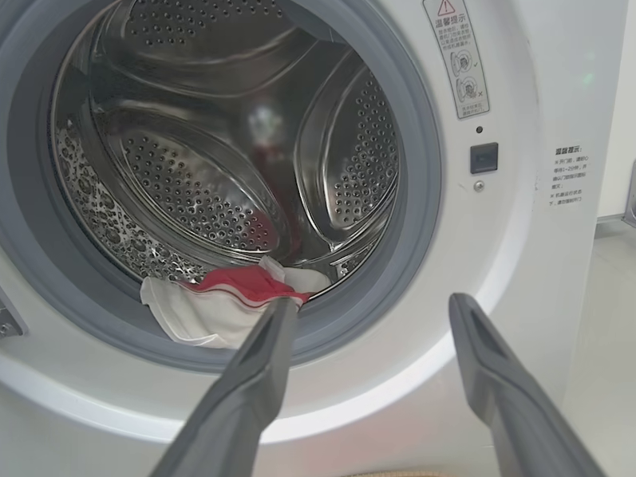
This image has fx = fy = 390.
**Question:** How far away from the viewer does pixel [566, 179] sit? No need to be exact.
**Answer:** The depth is 29 centimetres.

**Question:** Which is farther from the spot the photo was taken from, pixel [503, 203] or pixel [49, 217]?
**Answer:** Pixel [49, 217], I'd say.

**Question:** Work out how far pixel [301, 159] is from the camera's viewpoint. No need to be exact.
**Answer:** 66 centimetres, roughly.

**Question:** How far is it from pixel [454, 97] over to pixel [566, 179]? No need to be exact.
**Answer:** I get 11 centimetres.

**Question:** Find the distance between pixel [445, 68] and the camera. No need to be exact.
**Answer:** The depth is 27 centimetres.

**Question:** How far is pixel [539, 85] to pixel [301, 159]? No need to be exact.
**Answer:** They're about 44 centimetres apart.

